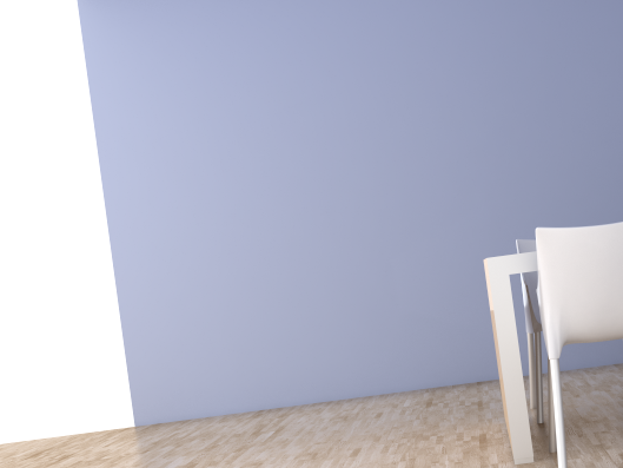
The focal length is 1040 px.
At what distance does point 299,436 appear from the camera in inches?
197

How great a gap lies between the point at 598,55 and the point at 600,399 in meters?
2.34

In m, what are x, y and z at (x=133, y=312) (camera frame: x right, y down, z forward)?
(-1.08, 0.49, 6.54)

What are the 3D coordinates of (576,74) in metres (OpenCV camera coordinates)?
(1.58, -0.96, 6.17)

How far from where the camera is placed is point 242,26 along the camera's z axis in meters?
6.49

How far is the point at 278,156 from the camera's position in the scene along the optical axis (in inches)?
253

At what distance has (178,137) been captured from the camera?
6530mm

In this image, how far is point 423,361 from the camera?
626 centimetres

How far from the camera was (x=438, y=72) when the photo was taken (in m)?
6.30

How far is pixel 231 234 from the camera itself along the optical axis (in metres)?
6.46

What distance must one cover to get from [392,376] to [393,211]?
999 millimetres

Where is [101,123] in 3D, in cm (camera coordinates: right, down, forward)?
(-127, -67, 660)

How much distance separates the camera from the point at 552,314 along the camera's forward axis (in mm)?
3308

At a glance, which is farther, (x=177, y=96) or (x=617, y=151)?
(x=177, y=96)

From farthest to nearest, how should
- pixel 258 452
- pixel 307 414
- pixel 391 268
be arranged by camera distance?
pixel 391 268, pixel 307 414, pixel 258 452

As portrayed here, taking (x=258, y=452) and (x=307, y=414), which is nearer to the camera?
(x=258, y=452)

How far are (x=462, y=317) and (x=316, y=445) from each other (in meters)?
1.86

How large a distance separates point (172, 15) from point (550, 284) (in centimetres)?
392

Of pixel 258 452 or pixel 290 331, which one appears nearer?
pixel 258 452

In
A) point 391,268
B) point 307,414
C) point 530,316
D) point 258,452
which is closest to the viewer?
point 530,316

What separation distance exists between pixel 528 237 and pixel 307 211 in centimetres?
134

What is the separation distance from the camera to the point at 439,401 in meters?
5.55

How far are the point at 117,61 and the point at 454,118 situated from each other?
2090 millimetres
